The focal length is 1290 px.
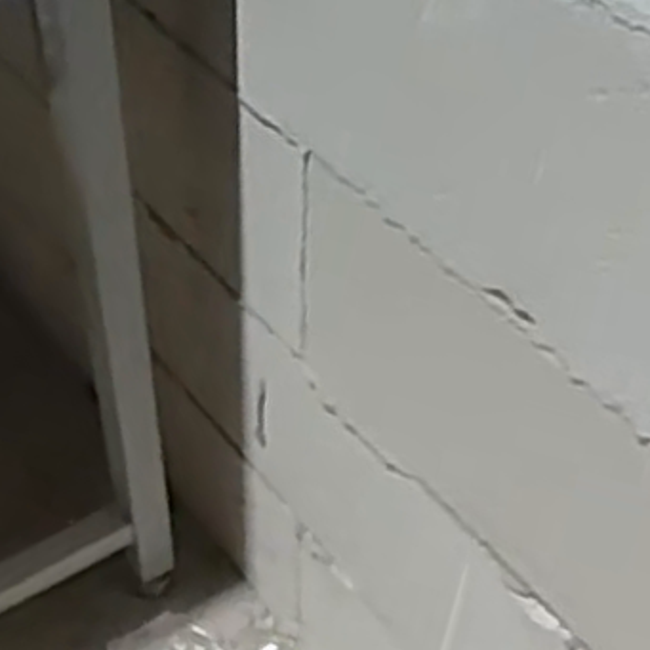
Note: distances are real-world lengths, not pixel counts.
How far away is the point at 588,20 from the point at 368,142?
8.09 inches

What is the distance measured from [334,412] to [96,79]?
28.9 cm

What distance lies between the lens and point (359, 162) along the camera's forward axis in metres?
0.782

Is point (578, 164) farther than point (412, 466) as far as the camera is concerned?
No

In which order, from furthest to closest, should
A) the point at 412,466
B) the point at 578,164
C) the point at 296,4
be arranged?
the point at 412,466 → the point at 296,4 → the point at 578,164

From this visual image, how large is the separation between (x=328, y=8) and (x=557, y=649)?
1.376ft

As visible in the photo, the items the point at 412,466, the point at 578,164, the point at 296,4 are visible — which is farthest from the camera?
the point at 412,466

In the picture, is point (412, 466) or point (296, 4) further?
point (412, 466)

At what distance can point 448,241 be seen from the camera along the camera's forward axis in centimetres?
74.0

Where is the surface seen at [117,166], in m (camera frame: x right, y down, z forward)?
(-0.148, -0.112, 0.911)

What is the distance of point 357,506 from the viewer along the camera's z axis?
97.4 cm

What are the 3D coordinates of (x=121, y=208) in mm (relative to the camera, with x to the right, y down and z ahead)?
(-148, -84, 930)

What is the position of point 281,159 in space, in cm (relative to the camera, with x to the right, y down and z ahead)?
(-3.0, -10.8, 85.5)

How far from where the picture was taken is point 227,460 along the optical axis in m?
1.216

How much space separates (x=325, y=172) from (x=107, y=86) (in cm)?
16.8

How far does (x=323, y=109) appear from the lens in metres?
0.792

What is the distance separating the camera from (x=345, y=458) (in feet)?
3.154

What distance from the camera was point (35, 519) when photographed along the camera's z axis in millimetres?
1238

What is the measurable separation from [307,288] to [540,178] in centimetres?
27.9

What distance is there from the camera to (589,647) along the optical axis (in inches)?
31.26

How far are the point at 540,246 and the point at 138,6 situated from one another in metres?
0.378

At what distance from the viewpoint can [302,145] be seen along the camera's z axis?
822mm
